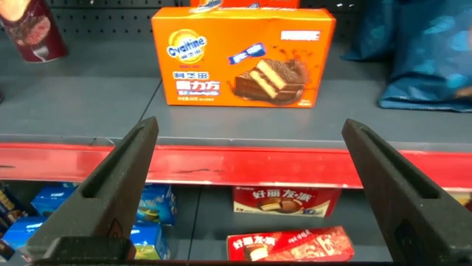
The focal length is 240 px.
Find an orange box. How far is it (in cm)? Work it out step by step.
Location: (241, 55)
Edge pixels: (158, 55), (325, 58)
Size in pixels = √((325 − 158)² + (58 − 55)²) = 167 px
True size ≈ 17.1 cm
Depth = focal length × true size / size in pixels = 240 × 17.1 / 167 = 24.6 cm
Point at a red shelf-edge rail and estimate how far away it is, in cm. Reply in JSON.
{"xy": [184, 165], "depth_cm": 24.3}
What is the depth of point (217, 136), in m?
0.246
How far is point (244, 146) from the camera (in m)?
0.240
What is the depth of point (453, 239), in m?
0.063
